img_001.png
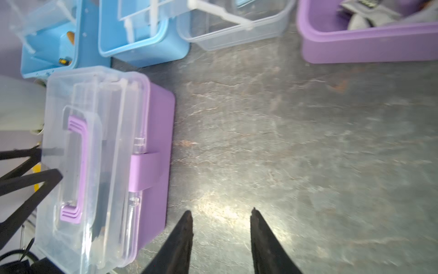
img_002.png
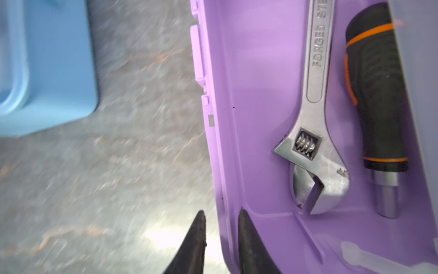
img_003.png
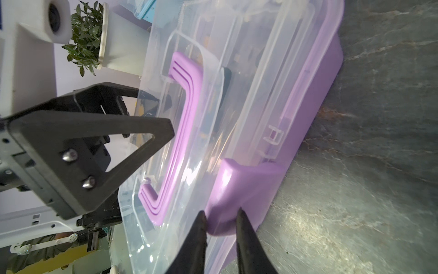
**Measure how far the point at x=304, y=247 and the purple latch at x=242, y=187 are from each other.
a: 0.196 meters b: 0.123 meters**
b

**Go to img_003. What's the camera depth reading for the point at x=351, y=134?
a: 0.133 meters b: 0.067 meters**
a

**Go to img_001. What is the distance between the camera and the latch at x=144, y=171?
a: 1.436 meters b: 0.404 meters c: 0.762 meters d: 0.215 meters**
d

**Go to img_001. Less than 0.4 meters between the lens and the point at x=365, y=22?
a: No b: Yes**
b

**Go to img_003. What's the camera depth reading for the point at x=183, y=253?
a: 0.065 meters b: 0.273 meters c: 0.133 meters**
a

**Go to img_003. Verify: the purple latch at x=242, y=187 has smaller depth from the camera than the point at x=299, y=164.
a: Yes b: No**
a

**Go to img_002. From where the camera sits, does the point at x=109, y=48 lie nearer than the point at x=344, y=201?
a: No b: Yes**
a

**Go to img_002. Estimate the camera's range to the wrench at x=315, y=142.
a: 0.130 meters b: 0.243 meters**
a

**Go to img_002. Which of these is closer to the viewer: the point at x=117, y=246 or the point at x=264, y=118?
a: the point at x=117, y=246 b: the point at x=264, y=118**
b

